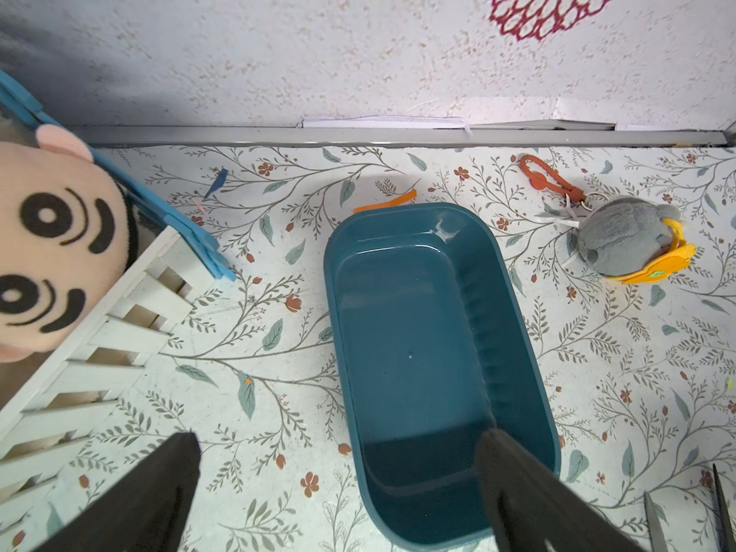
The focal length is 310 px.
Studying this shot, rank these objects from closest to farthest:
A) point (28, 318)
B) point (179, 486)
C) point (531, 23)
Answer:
point (179, 486)
point (28, 318)
point (531, 23)

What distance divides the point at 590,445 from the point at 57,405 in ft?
1.482

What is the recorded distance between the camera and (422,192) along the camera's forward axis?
1.236ft

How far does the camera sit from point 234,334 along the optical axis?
28.6cm

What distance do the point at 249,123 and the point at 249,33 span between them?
3.89 inches

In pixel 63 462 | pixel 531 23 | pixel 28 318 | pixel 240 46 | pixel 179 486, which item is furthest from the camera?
pixel 531 23

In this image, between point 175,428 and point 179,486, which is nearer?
point 179,486

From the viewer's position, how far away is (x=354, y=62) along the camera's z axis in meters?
0.334

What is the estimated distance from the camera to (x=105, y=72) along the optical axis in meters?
0.283

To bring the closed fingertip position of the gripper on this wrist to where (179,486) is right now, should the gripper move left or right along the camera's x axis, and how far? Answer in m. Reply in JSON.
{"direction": "left", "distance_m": 0.041}

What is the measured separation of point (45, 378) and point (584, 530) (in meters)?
0.250

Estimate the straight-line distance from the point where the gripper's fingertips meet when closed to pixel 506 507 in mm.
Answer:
44

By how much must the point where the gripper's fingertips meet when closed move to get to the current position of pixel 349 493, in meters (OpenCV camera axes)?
(-0.010, 0.128, 0.175)

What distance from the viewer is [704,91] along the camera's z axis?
489 mm

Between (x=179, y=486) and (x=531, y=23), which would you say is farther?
(x=531, y=23)

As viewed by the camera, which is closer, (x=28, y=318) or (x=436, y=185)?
(x=28, y=318)

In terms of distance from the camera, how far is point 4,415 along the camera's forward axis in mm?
157

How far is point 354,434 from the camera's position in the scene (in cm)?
22.7

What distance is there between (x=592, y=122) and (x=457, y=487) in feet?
1.709

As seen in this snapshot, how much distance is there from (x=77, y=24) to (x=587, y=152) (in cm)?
59.2

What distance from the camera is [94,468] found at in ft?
0.768

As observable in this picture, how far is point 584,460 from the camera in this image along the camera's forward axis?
321mm

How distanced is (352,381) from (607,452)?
0.873 feet

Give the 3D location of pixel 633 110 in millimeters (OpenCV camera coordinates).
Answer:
(393, -232, 487)

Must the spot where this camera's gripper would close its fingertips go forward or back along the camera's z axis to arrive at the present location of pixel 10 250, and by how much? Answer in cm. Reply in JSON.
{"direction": "forward", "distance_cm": 5.1}

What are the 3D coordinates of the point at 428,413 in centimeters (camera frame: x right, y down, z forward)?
(5.7, 12.5, 30.4)

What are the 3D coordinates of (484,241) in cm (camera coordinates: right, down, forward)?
(11.3, -3.2, 31.3)
